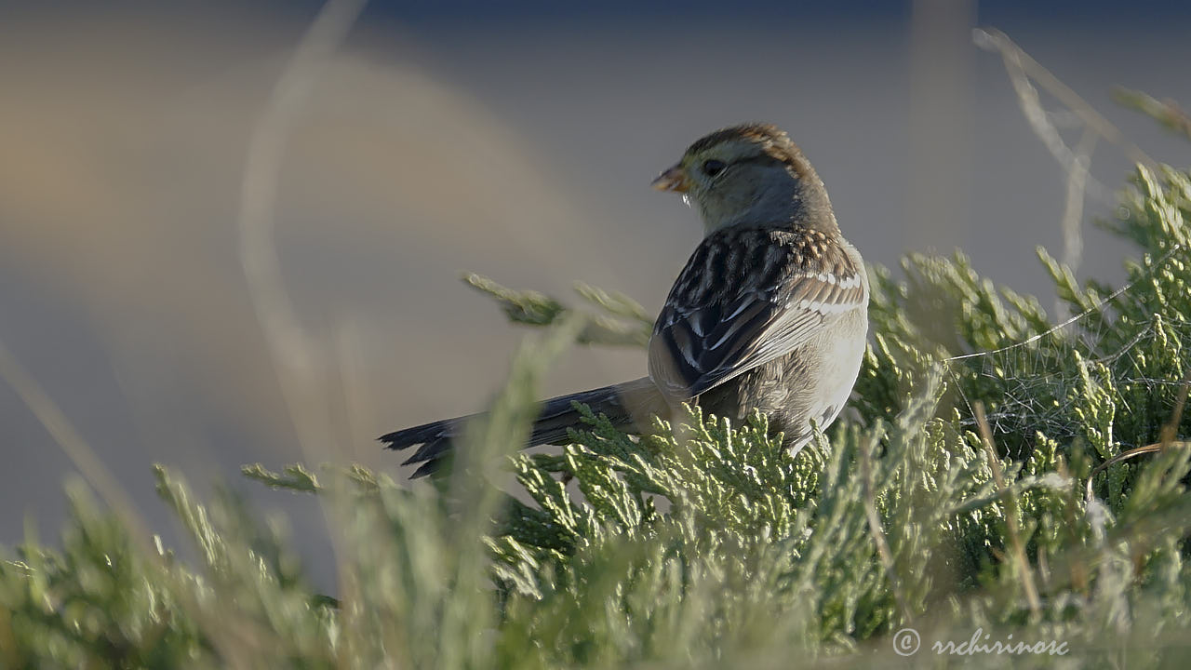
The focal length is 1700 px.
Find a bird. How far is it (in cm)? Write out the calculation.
Pixel: (730, 305)
Opposite edges: (412, 477), (834, 223)
Apparent size = √((834 - 412)² + (477 - 223)²) = 493 px
Actual size ≈ 11.3 cm
Distance = focal length × actual size / apparent size = 1700 × 11.3 / 493 = 39.0 cm
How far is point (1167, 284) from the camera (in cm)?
31.9
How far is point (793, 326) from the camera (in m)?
0.386
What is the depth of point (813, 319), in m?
0.387
